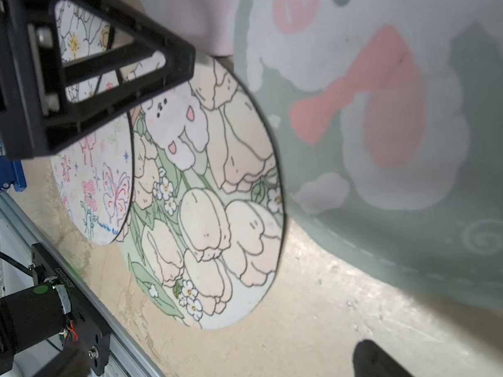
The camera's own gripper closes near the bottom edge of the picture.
(1) Work out how much the end effector should move sideways and vertically to point at the tulip coaster at column 207, row 197.
Solution: Left: 1.0 cm / up: 1.1 cm
(2) Ignoring left-right and up-down, how far ahead of the fingers along the gripper's axis is the tulip coaster at column 207, row 197?
Solution: 9.9 cm
